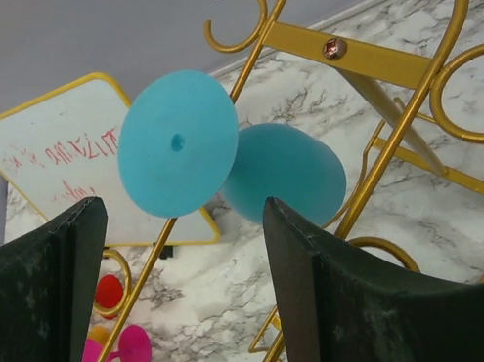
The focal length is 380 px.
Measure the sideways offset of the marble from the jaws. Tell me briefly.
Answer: 2.0 centimetres right to line up with the marble.
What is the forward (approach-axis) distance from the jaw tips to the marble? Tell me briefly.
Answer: Estimated 11.6 centimetres.
